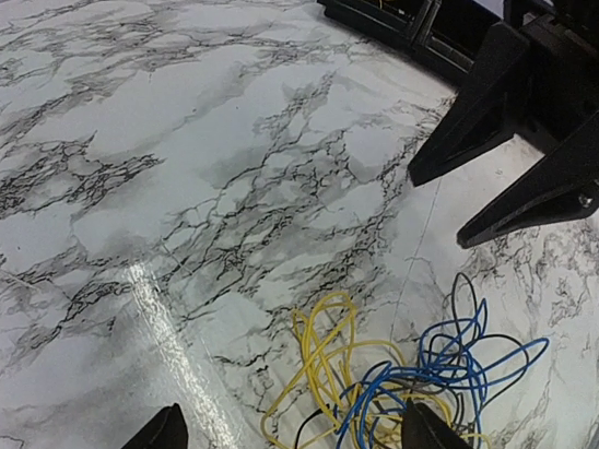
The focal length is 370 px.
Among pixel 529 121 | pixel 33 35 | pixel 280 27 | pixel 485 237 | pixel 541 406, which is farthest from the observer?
pixel 280 27

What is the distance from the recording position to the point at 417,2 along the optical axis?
46.9 cm

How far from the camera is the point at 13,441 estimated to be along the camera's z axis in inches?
4.89

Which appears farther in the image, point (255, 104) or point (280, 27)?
point (280, 27)

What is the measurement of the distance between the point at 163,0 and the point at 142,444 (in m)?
0.420

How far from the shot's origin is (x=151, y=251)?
0.661ft

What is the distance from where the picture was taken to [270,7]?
38.5 cm

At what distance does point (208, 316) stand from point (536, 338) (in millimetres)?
259

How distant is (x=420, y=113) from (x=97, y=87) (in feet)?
0.992

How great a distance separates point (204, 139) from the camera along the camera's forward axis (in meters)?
0.254

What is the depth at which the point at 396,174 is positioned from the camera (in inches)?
11.58

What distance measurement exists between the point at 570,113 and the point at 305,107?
0.217 metres

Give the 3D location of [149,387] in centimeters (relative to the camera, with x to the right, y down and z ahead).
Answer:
(-7.6, 8.2, 16.4)

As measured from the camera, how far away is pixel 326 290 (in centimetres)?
22.3

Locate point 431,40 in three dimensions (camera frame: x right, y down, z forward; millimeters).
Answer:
(154, -214, 376)

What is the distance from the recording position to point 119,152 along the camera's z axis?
0.748 feet

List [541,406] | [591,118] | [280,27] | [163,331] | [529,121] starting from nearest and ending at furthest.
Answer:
[591,118], [529,121], [163,331], [541,406], [280,27]

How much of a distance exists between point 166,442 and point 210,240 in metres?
0.148

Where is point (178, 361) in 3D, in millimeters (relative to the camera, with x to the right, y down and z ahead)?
(-63, 71, 176)

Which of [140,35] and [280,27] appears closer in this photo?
[140,35]

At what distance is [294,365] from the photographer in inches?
7.62

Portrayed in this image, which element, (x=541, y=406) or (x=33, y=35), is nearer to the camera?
(x=541, y=406)

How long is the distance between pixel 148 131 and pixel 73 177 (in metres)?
0.063
